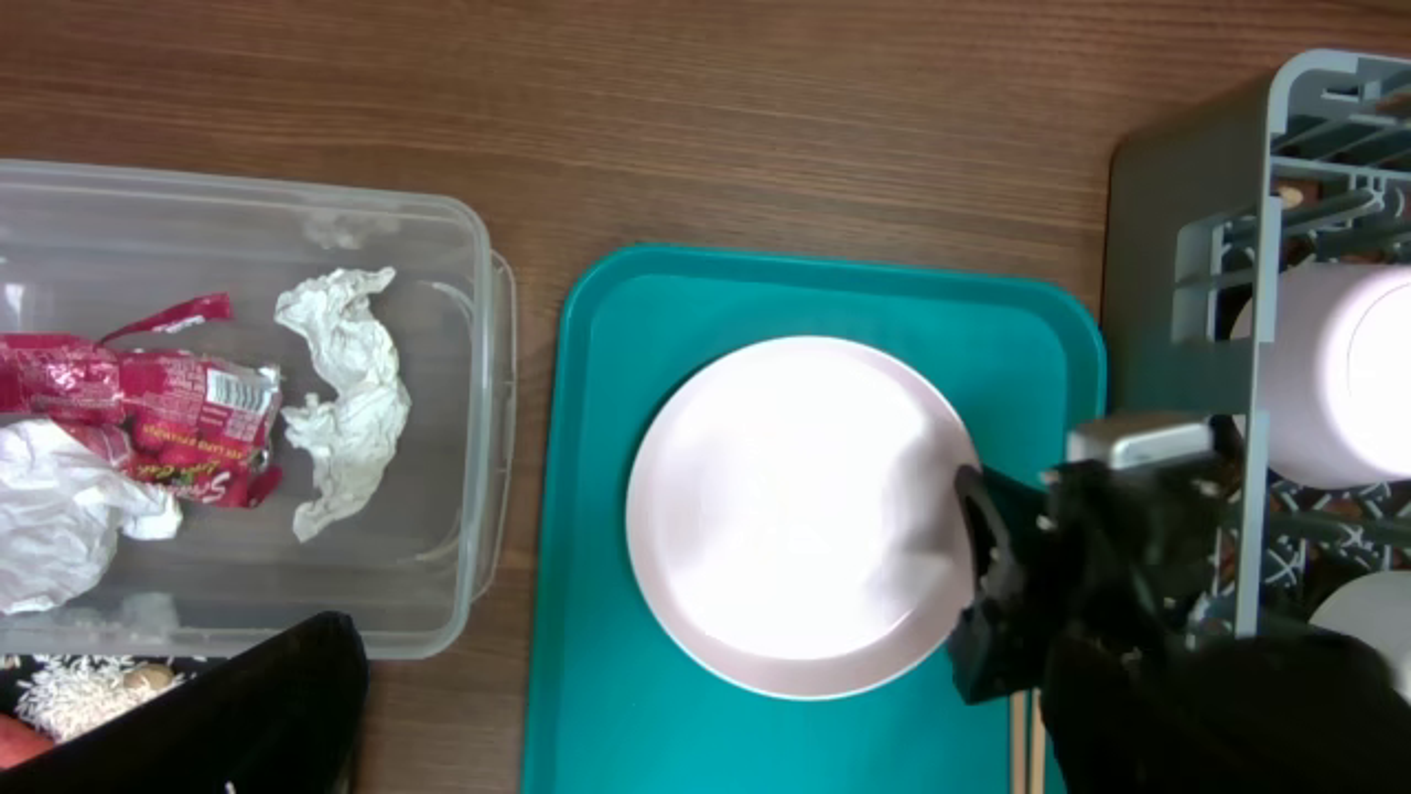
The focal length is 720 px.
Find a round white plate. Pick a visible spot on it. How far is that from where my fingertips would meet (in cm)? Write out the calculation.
Where the fingertips would meet: at (699, 652), depth ≈ 9.5 cm
Round white plate: at (801, 543), depth ≈ 39.2 cm
Forward = object depth − fingertip depth = 39.2 − 9.5 = 29.7 cm
Right of the fingertips ≈ 5.2 cm
Down from the fingertips ≈ 4.5 cm
Distance = √(forward² + right² + down²) = √(29.7² + 5.2² + 4.5²) = 30.5 cm
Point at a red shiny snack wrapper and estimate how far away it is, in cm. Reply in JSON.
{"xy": [168, 409], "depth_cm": 35.0}
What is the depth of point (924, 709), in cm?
39.9
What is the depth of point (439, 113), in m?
0.39
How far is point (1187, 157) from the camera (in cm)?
36.4
